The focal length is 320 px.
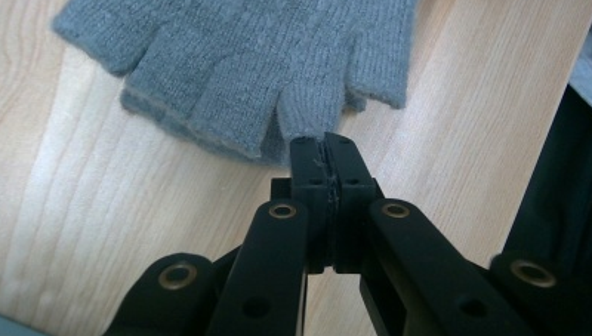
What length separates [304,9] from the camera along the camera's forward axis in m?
0.144

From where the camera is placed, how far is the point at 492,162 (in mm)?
179

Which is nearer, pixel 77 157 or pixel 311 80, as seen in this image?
pixel 311 80

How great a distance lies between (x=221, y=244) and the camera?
0.528ft

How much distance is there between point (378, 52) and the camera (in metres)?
0.139

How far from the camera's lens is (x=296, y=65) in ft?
0.434

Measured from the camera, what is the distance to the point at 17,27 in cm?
15.7

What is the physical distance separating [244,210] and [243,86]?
64 millimetres

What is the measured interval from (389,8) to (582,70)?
0.455 feet

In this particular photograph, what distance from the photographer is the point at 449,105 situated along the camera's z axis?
0.178 m

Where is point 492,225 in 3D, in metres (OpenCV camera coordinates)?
(0.109, 0.032, 0.177)

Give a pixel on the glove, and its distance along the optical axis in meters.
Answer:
(264, 62), 0.132 meters

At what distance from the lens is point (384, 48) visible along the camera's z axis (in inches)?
5.50

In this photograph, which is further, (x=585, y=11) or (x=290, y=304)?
(x=585, y=11)

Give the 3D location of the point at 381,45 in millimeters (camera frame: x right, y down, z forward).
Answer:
(37, -54, 140)

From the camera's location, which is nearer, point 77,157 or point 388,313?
point 388,313

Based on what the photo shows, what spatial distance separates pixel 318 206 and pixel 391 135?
0.104 meters

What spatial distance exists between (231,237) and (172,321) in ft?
0.370
